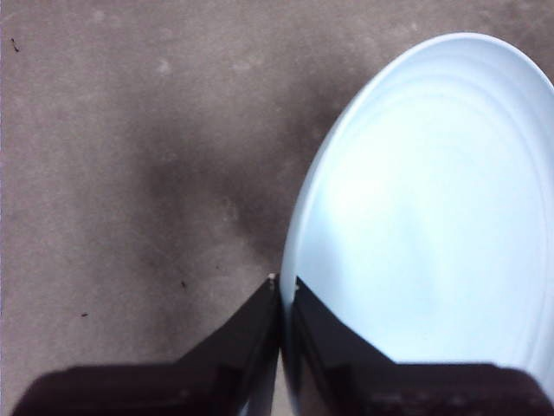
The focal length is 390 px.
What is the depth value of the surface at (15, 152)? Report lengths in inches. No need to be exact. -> 13
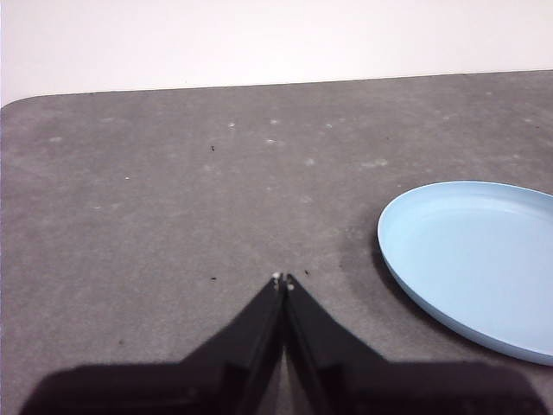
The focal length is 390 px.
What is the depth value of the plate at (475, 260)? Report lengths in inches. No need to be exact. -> 13
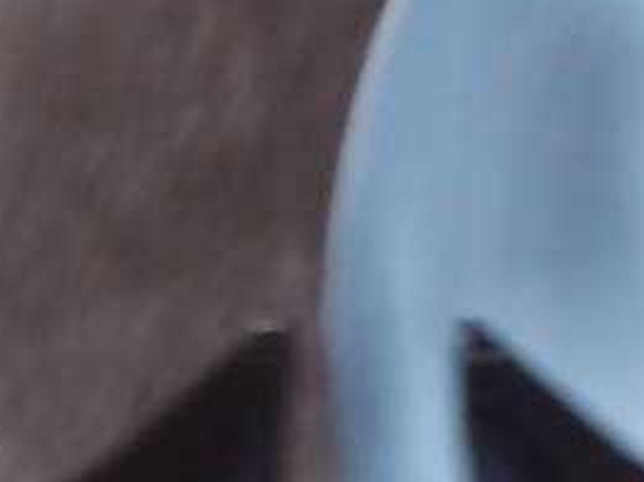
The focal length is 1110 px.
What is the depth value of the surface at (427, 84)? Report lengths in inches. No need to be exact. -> 6
